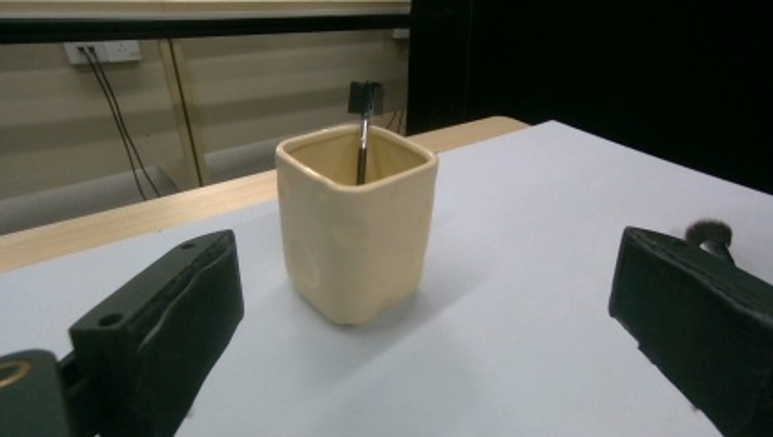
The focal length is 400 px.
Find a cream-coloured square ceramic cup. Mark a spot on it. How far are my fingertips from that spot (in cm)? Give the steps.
Where the fingertips would meet: pixel (420, 244), depth: about 11.4 cm
Cream-coloured square ceramic cup: pixel (356, 226), depth: about 21.3 cm
Ahead = object depth - fingertip depth = 21.3 - 11.4 = 9.9 cm
Right of the fingertips: about -2.6 cm
Down from the fingertips: about -0.3 cm
Straight-line distance = sqrt(ahead^2 + right^2 + down^2) = sqrt(9.9^2 + (-2.6)^2 + (-0.3)^2) = 10.2 cm
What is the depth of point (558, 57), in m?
1.120
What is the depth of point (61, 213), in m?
1.198
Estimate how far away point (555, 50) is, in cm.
112.5
